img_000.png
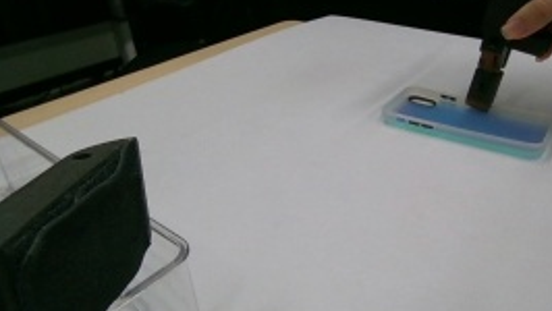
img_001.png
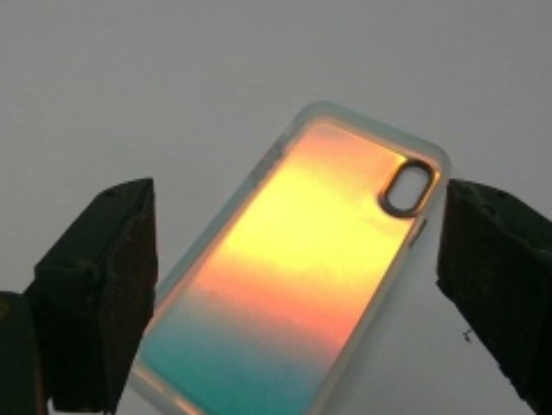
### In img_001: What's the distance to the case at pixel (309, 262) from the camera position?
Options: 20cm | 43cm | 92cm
20cm

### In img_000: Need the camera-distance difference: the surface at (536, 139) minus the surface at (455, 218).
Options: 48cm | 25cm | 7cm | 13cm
7cm

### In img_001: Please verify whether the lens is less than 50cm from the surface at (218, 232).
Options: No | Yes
Yes

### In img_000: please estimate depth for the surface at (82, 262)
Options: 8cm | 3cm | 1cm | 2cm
8cm

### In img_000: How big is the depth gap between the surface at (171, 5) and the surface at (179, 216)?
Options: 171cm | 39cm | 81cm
171cm

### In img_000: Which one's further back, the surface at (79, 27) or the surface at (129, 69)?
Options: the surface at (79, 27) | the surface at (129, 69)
the surface at (79, 27)

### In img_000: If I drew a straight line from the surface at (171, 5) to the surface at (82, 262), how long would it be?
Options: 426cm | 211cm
211cm

